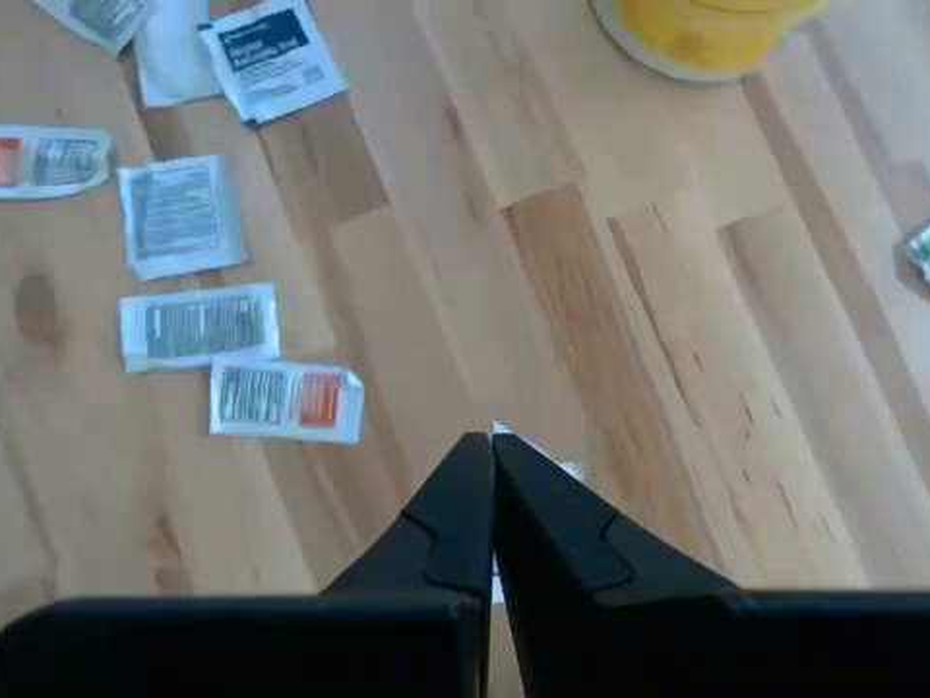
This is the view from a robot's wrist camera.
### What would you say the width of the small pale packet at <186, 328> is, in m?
0.031

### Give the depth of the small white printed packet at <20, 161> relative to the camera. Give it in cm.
26.5

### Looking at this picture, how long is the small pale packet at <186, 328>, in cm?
6.3

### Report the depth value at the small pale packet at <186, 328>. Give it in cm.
26.3

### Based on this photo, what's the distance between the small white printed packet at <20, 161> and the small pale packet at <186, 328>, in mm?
102

